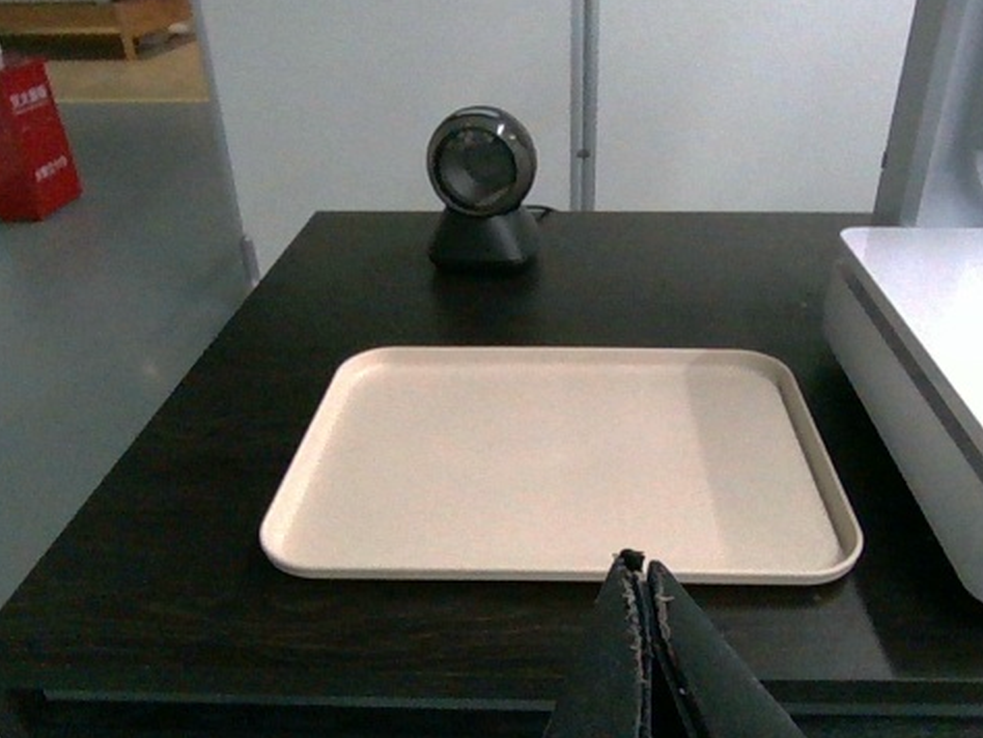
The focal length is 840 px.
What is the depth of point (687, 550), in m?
0.423
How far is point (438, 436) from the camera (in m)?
0.515
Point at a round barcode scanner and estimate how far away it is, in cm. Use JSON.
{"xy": [480, 152], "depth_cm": 68.8}
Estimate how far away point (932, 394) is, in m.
0.411
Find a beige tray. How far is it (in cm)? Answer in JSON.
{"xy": [451, 463], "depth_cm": 49.2}
